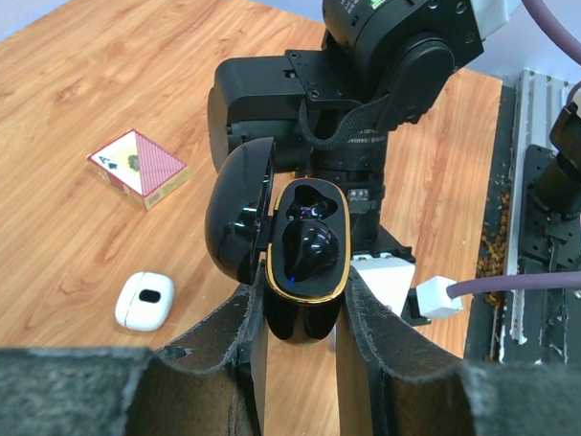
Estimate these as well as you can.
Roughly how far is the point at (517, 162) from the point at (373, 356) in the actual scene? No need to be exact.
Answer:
58 cm
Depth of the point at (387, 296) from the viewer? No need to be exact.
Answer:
23 cm
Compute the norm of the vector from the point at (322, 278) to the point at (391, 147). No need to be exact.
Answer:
47 cm
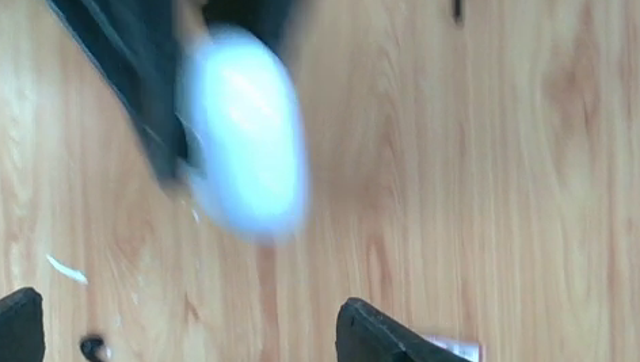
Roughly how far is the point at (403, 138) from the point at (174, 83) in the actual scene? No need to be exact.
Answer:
38 cm
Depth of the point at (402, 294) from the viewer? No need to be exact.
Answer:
50 cm
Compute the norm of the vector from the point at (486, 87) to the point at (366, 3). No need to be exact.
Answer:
13 cm
